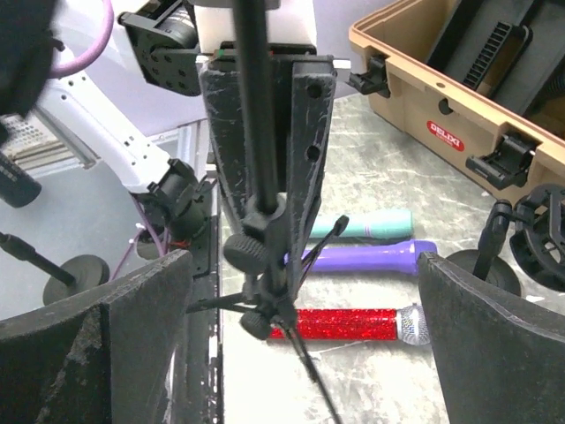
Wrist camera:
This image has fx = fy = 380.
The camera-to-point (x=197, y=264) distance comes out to 25.0 inches.
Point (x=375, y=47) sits 22.7 inches from the camera.
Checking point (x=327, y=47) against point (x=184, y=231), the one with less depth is point (x=184, y=231).
